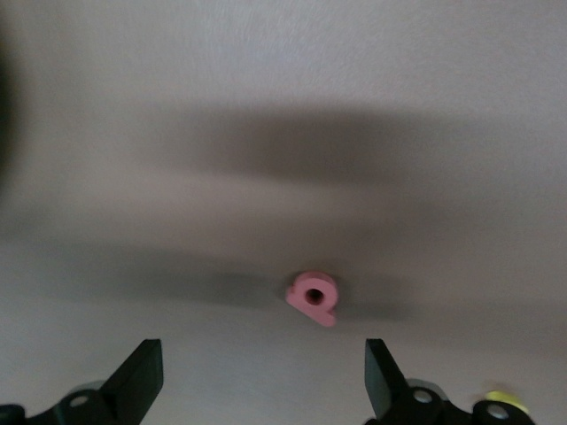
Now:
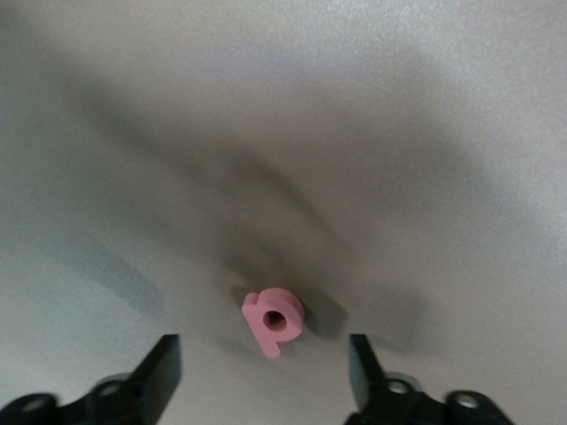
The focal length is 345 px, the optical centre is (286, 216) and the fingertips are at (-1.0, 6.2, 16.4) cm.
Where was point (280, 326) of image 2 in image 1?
[321, 299]
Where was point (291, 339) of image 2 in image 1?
[335, 304]
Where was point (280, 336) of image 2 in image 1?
[323, 306]
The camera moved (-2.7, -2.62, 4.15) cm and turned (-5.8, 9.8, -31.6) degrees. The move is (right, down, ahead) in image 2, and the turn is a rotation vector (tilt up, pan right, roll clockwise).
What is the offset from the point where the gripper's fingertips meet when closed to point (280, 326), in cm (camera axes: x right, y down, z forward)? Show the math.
In image 1: (321, 299)
Lens distortion: small
Corrected for the turn = (321, 299) rotated by (5.8, -9.8, 31.6) degrees = (226, 255)
Disparity in y = 255 - 326 = -71 px
Pixels from centre = 255 - 216 = 39 px
Depth = (focal length · move down - pixels from centre · move ahead) / disparity = (345 · (-2.62) - 39 · 4.15) / (-71) = (-903.9 - 161.85) / (-71) = -1065.75 / (-71) = 15.0 cm
Right of the camera = (x - centre x) · depth / focal length = (280 - 286) · 15.0 / 345 = -0.3 cm
Down from the camera = (y - centre y) · depth / focal length = (326 - 216) · 15.0 / 345 = 4.8 cm
Offset = (right, down, depth) - fingertips = (-0.3, 4.8, 15.0) - (-1.0, 6.2, 16.4) = (0.7, -1.4, -1.4) cm
If I closed now, would that point be between the fingertips? maybe
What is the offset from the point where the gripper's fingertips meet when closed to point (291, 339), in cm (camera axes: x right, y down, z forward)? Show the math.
In image 1: (335, 304)
Lens distortion: small
Corrected for the turn = (335, 304) rotated by (5.8, -9.8, 31.6) degrees = (235, 266)
Disparity in y = 266 - 339 = -73 px
Pixels from centre = 266 - 216 = 50 px
Depth = (focal length · move down - pixels from centre · move ahead) / disparity = (345 · (-2.62) - 50 · 4.15) / (-73) = (-903.9 - 207.5) / (-73) = -1111.4 / (-73) = 15.2 cm
Right of the camera = (x - centre x) · depth / focal length = (291 - 286) · 15.2 / 345 = 0.2 cm
Down from the camera = (y - centre y) · depth / focal length = (339 - 216) · 15.2 / 345 = 5.4 cm
Offset = (right, down, depth) - fingertips = (0.2, 5.4, 15.2) - (-1.0, 6.2, 16.4) = (1.2, -0.8, -1.2) cm
If I closed now, would that point be between the fingertips? yes
